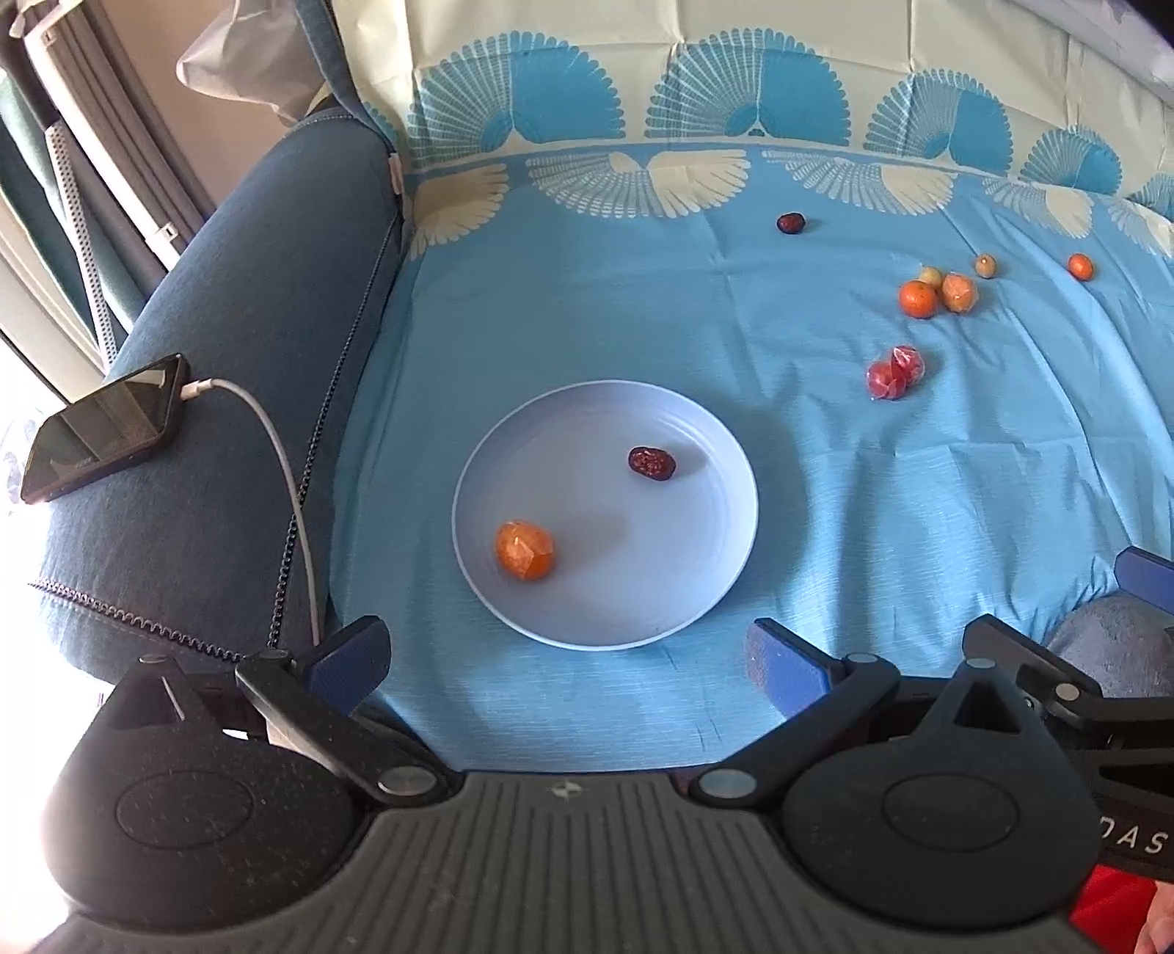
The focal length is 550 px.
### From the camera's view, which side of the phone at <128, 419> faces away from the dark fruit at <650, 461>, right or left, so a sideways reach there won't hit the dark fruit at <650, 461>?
left

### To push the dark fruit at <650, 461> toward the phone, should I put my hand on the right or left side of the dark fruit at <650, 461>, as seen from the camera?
right

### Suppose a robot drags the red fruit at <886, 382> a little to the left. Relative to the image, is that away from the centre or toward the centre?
toward the centre

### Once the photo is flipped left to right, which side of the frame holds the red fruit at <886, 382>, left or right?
left

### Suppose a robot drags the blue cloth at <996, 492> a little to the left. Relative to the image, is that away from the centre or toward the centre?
toward the centre

